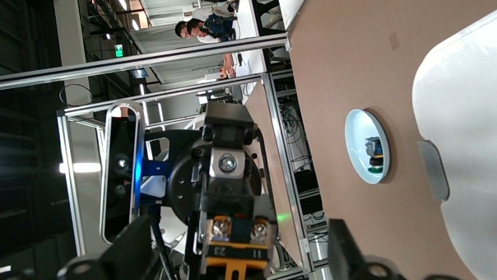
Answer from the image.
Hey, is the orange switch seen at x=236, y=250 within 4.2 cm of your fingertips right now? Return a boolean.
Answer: True
